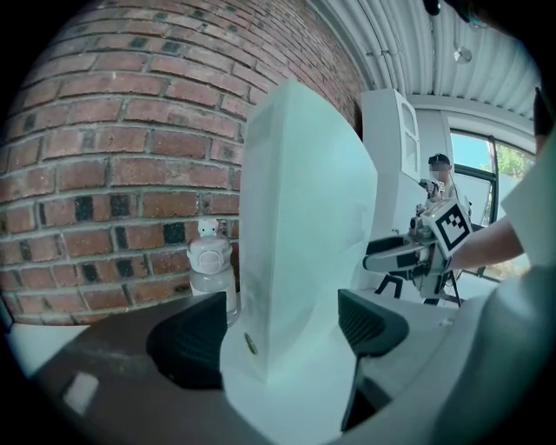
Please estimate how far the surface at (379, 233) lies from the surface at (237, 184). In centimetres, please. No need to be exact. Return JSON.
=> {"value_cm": 83}
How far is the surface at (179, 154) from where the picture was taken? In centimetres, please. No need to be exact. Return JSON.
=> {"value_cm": 19}
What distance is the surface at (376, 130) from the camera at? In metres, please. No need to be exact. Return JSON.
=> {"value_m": 0.63}
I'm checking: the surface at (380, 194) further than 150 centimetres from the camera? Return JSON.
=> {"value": false}
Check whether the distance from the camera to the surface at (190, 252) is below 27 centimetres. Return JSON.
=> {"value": true}
